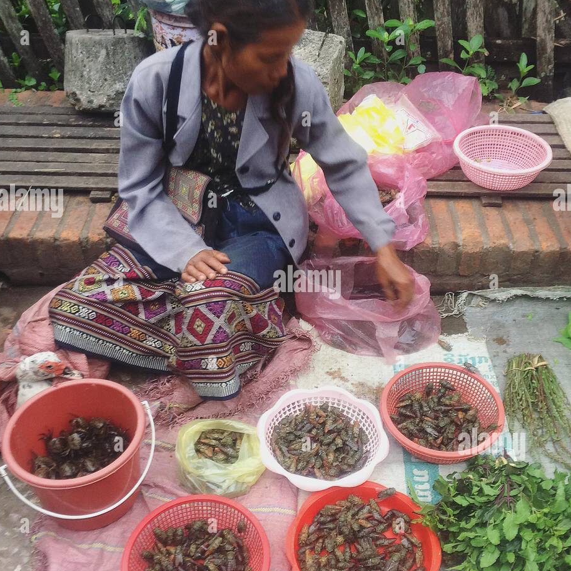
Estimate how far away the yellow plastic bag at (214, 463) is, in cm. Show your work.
Edges: (176, 458), (261, 458)
Actual size ≈ 31.8 cm
Size in the image = 261 - 176 = 85 px
Focal length ≈ 660 px
Distance from the camera = focal length · actual size / size in the image = 660 · 31.8 / 85 = 246.9 cm
